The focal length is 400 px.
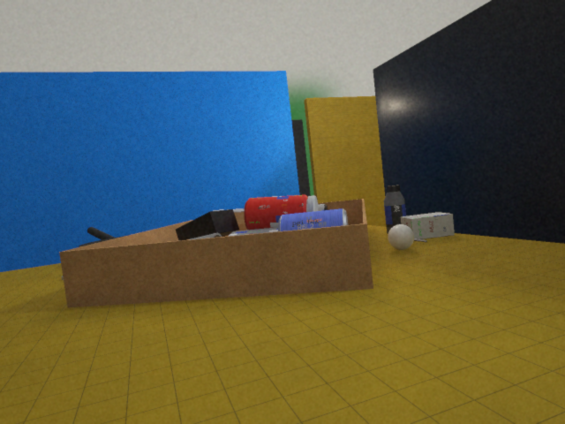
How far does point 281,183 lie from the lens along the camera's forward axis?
1530 mm

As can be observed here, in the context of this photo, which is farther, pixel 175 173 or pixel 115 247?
pixel 175 173

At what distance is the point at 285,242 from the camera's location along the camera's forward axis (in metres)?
0.470

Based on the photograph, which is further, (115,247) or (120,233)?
(120,233)

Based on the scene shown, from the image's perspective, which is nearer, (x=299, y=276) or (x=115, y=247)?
(x=299, y=276)

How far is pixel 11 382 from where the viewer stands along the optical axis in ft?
1.021

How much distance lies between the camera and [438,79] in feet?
3.433

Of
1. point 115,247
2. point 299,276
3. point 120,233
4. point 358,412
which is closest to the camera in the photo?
point 358,412

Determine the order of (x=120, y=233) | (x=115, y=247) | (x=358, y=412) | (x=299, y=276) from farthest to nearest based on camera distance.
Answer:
(x=120, y=233) > (x=115, y=247) > (x=299, y=276) > (x=358, y=412)

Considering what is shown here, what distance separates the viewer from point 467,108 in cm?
96.7

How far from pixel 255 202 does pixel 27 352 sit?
449 millimetres

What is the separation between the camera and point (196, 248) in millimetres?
492

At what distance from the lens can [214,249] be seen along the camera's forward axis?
1.599ft

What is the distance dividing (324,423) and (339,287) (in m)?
0.256

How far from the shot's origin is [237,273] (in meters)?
0.484

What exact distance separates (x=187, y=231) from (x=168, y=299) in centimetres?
26.8

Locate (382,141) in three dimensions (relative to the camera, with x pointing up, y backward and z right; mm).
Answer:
(233, -1319, 333)

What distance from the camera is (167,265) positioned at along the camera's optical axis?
0.501 metres

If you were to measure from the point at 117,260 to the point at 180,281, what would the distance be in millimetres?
89

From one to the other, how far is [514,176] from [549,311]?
0.635m

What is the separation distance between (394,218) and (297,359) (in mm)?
617

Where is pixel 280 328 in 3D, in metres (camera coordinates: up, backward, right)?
(-0.106, -0.362, -0.002)

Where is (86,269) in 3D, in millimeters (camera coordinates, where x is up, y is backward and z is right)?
(-76, -524, -257)
